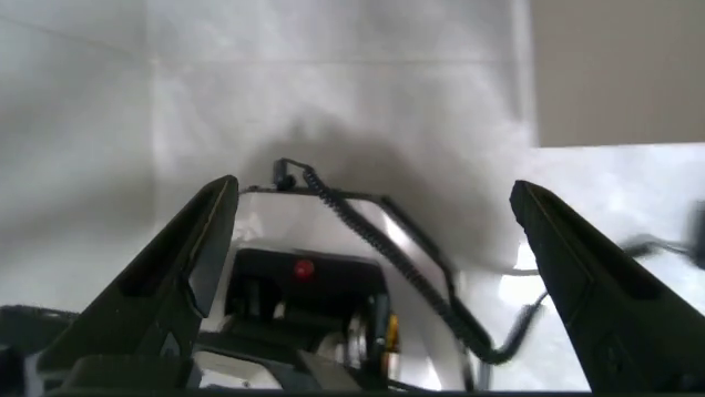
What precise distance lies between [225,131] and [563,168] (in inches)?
28.17

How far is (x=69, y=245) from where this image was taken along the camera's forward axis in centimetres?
76.6

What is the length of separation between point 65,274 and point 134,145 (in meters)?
0.318

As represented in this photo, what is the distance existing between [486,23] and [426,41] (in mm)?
109

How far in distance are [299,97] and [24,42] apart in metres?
0.496

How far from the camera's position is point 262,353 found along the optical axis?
0.396m

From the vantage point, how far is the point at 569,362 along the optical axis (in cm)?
67.1

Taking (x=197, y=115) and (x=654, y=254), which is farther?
(x=197, y=115)

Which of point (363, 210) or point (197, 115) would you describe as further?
point (197, 115)

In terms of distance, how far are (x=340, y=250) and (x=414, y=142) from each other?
28.5cm

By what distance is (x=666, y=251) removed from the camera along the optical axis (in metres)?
0.586

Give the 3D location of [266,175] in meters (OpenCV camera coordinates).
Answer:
(-0.197, -0.052, 0.837)

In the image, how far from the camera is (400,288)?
1.750 feet

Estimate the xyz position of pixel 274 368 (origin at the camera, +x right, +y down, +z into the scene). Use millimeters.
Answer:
(-80, 174, 371)

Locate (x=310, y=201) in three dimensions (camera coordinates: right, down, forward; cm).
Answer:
(-6.3, 0.4, 55.2)

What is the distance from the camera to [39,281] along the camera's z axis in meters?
0.724

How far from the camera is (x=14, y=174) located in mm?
658

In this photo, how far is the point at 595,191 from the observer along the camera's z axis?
2.000ft

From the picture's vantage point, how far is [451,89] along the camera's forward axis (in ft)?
2.239

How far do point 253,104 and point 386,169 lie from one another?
0.347m

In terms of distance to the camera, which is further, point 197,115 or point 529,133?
point 197,115
